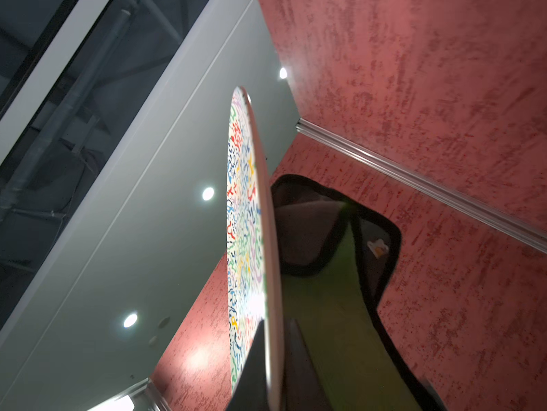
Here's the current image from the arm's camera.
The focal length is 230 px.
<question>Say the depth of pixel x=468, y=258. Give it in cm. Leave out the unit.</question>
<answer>61.6</answer>
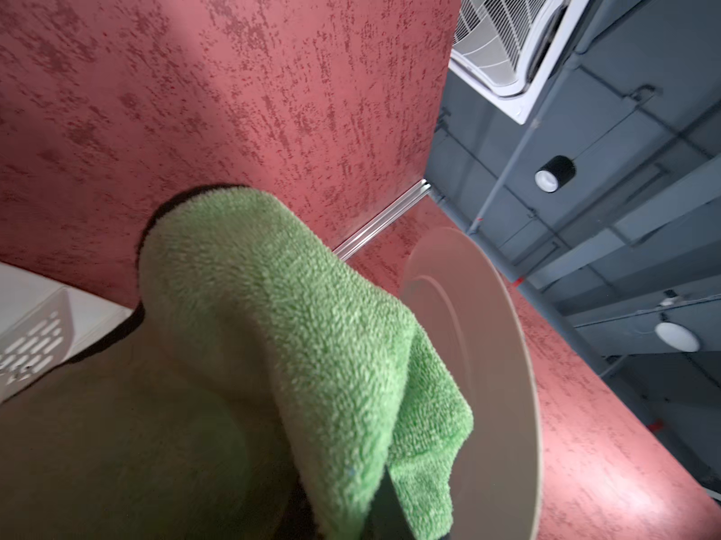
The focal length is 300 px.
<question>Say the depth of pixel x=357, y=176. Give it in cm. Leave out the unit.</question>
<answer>64.1</answer>
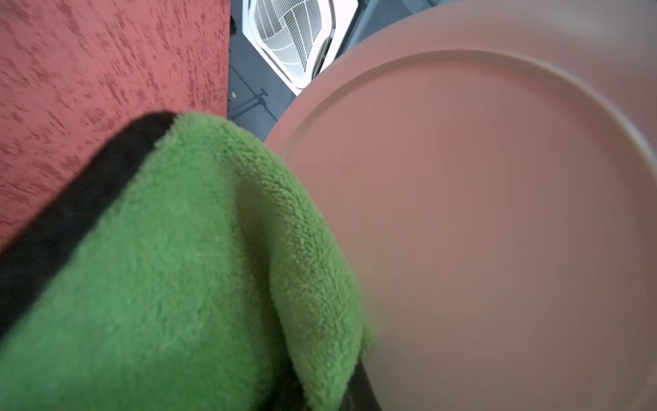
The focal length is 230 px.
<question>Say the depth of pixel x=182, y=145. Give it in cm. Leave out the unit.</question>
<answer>6.3</answer>
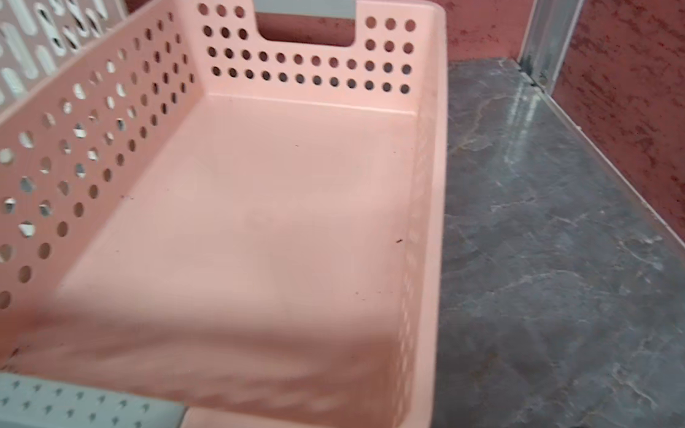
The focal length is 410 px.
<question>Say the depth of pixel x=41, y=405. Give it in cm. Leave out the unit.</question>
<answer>11.7</answer>
